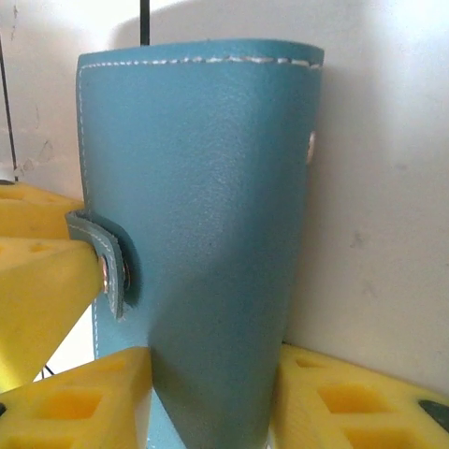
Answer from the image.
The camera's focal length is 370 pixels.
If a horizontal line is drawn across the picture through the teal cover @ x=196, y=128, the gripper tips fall below it.
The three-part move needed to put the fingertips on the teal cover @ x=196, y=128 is 3 mm to the left, 59 mm up and 3 mm back.
